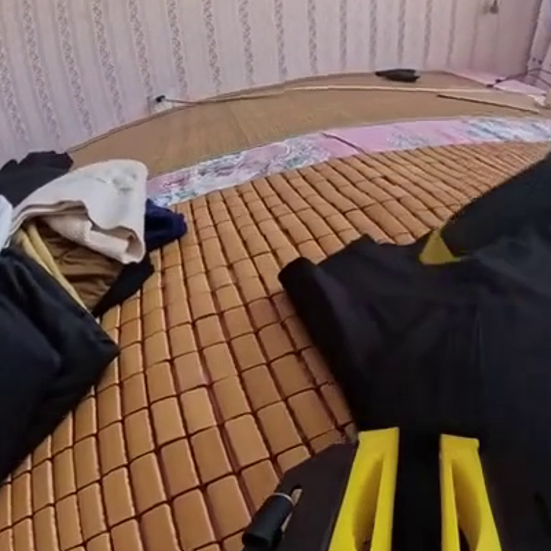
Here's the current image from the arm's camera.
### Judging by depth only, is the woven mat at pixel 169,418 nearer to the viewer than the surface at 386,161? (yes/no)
yes

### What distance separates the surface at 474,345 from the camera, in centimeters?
Looks like 30.6 centimeters.

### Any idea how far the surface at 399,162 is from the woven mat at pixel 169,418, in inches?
About 23.1 inches, straight-line.

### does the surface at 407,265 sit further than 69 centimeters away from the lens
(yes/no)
no

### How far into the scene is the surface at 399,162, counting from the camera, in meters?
Roughly 0.701 meters from the viewpoint.

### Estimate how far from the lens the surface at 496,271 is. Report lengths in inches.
The depth is 15.0 inches.

